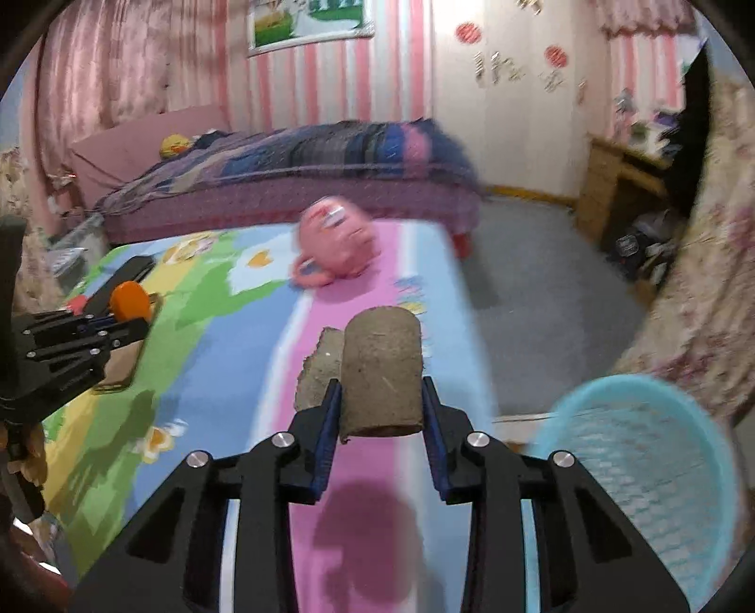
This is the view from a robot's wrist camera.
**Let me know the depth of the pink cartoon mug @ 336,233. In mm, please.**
284 mm

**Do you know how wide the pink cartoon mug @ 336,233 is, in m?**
0.082 m

